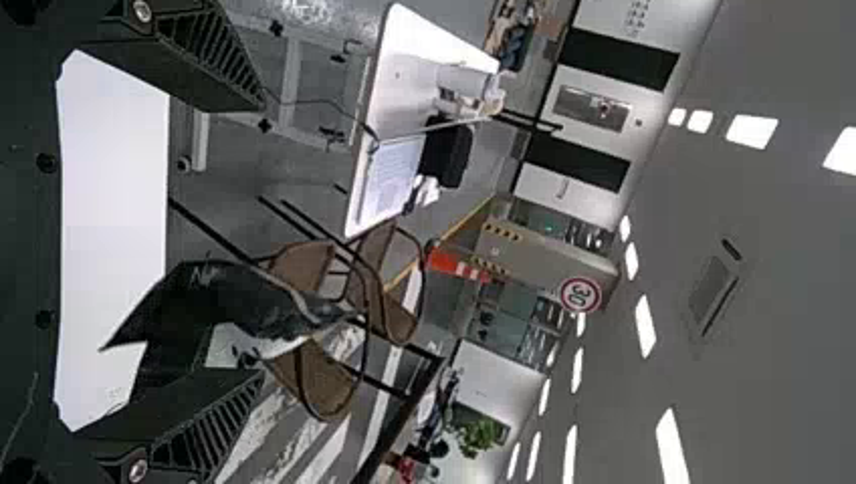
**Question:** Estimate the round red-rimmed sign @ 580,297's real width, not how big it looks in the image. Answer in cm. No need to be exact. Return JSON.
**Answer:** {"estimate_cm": 43}

